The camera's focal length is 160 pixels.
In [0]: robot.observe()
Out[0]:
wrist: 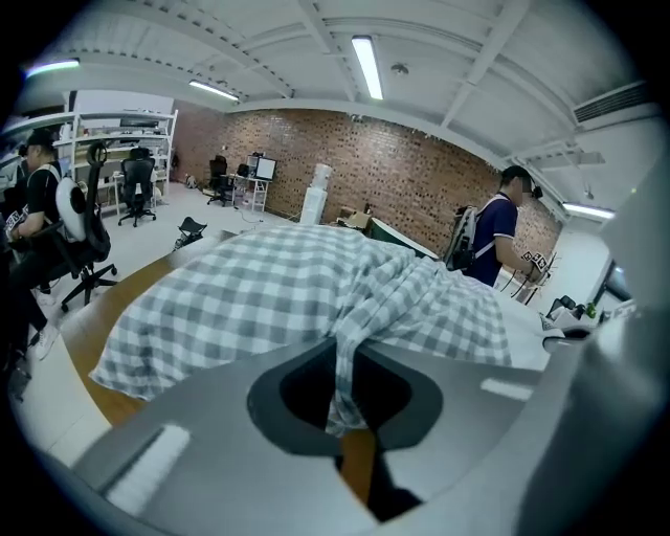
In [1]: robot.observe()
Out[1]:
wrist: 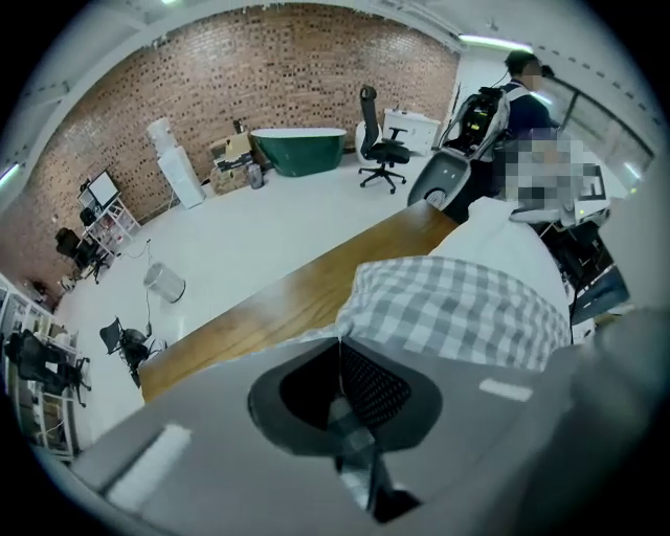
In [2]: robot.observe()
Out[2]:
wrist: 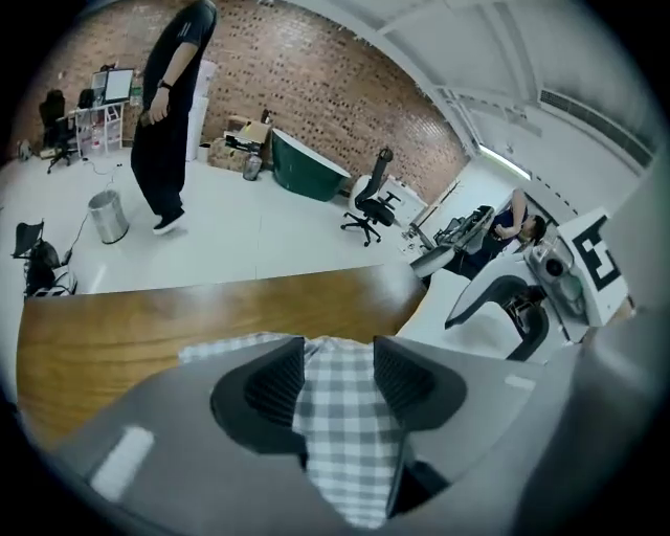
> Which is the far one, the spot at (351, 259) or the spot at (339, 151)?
spot at (339, 151)
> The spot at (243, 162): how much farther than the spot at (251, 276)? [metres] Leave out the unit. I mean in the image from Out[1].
0.54
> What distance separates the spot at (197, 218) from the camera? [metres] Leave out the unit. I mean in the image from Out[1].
1.63
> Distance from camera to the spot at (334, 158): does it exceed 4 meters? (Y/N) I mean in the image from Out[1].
N.
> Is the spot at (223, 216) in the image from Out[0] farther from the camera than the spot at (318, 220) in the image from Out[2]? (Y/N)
Y.
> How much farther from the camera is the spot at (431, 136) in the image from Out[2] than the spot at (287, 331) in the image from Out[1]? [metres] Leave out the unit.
2.27
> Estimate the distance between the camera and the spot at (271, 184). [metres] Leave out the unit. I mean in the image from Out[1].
1.98
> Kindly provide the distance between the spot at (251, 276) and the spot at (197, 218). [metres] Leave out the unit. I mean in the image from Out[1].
1.40
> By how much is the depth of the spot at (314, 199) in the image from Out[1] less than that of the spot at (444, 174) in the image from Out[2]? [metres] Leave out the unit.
1.62
